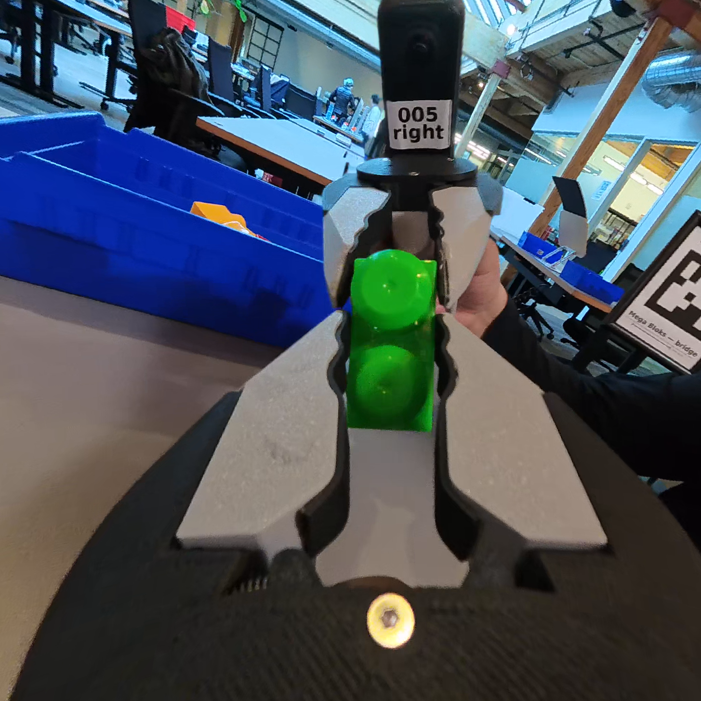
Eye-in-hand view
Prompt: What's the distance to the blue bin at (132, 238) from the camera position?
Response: about 0.308 meters

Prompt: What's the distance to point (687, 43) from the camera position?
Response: about 3.402 meters

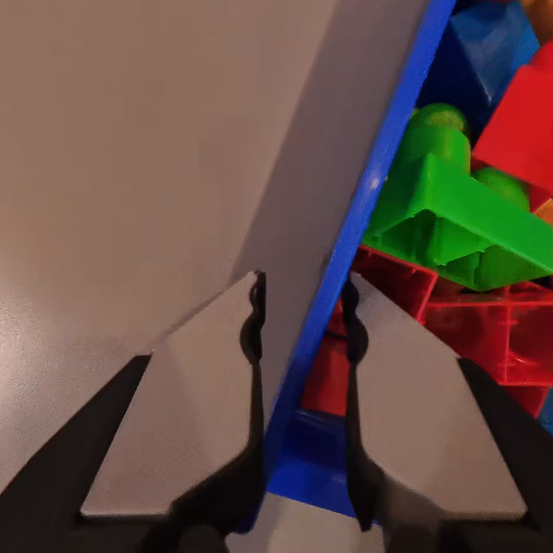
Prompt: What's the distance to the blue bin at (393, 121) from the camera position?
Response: about 0.097 meters

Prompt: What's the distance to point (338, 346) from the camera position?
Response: about 0.165 meters

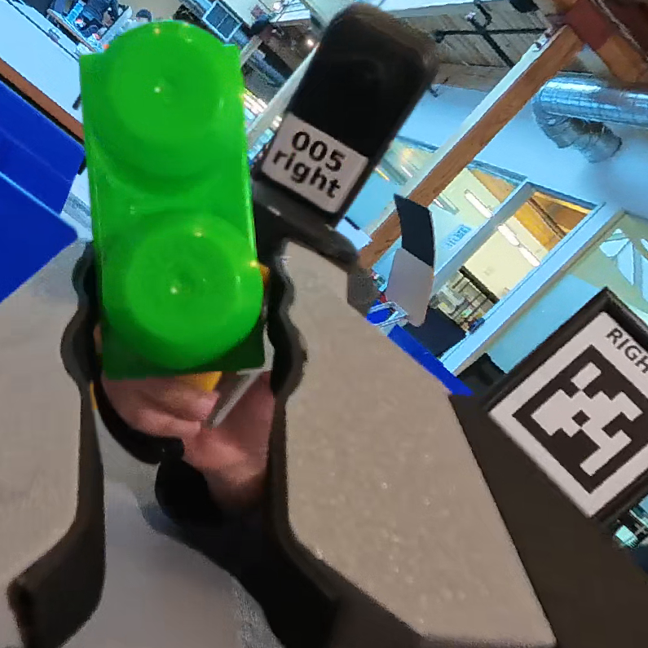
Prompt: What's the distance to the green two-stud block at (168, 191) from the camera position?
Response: about 0.112 meters

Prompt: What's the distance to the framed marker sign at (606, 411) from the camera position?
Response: about 1.035 meters

